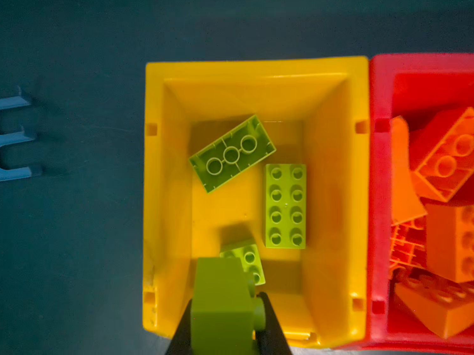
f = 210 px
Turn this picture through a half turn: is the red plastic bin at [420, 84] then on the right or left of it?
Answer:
left
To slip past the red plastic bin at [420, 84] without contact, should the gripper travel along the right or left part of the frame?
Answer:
left
